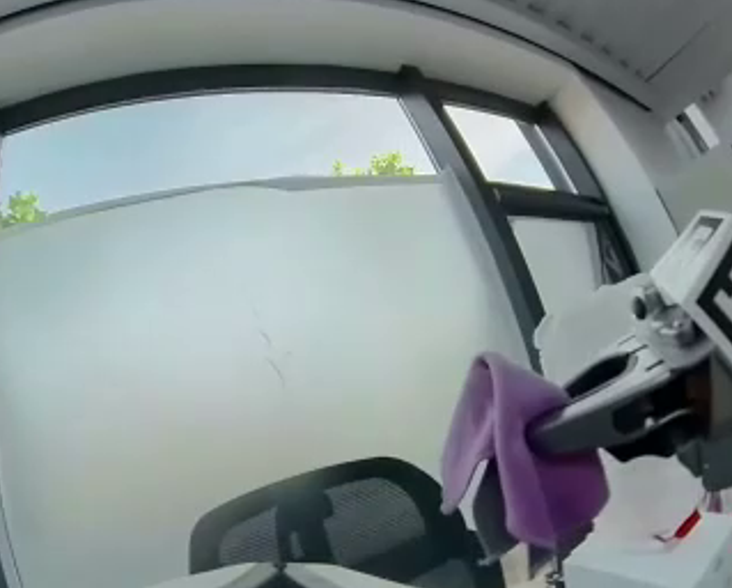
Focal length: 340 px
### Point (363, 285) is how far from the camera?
41.3 in or so.

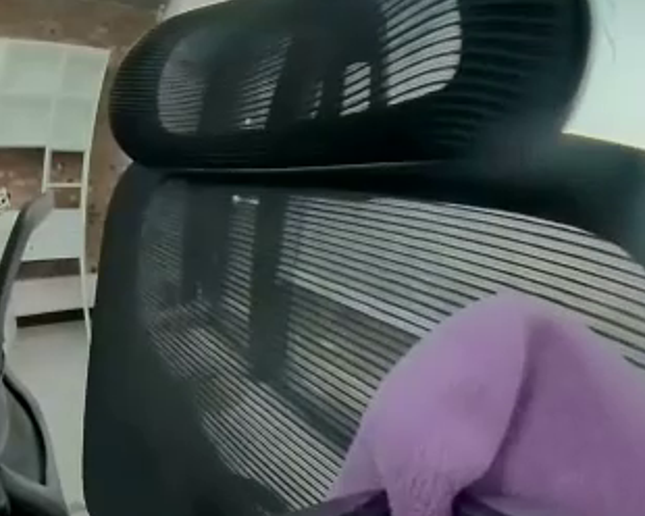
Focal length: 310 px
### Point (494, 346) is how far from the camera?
3.5 in or so.

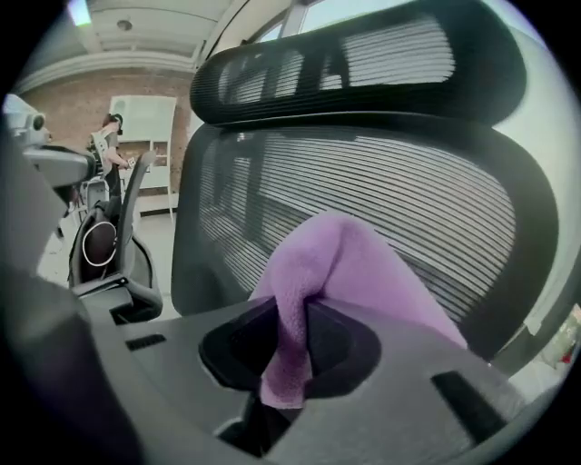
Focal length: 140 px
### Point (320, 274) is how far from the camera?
4.0 in or so.

